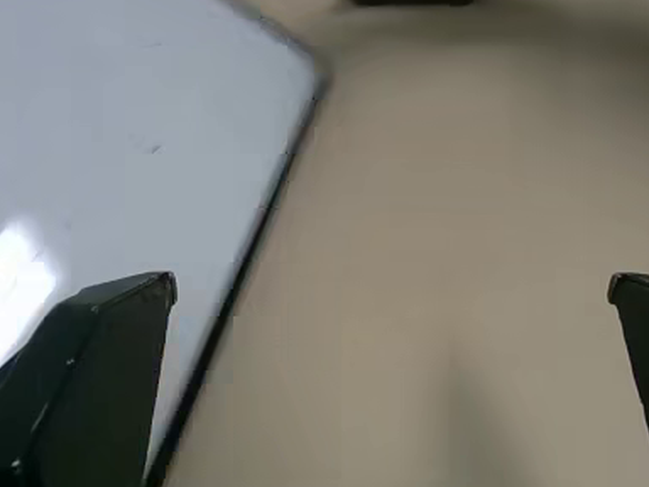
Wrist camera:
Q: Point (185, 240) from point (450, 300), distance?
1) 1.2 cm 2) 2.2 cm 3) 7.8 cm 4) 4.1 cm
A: 3) 7.8 cm
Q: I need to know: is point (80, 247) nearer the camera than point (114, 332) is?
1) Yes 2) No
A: 2) No
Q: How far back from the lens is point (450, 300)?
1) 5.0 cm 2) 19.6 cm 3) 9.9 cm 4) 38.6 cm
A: 2) 19.6 cm
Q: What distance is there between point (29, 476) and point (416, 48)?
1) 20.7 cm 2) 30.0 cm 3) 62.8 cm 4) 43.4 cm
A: 2) 30.0 cm
